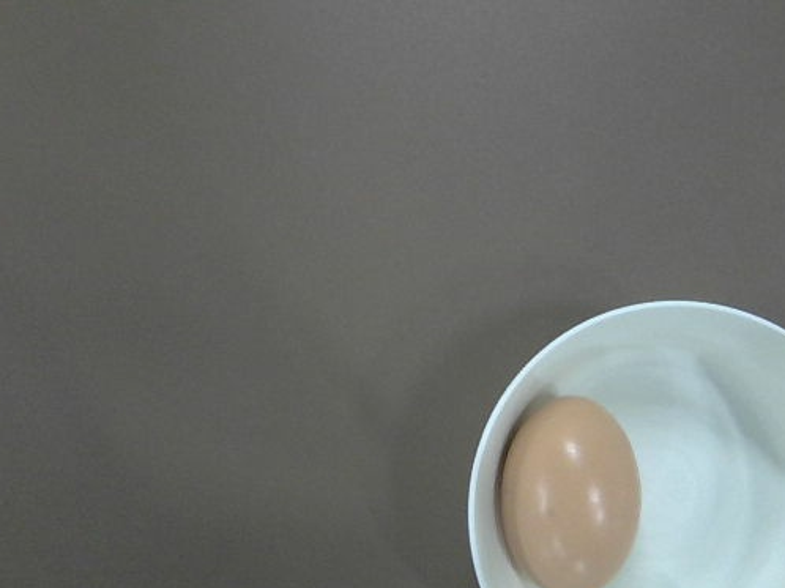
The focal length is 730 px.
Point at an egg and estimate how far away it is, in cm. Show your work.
Position in the image: (568, 498)
Edge pixels: (498, 492), (638, 500)
Span in the image = sqrt((638 - 498)^2 + (500 - 492)^2) = 140 px
Physical span: about 4.1 cm
Distance from the camera = focal length * physical span / span in the image = 730 * 4.1 / 140 = 21.4 cm
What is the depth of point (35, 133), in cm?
27.1
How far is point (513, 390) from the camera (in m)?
0.207
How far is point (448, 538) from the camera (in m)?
0.248
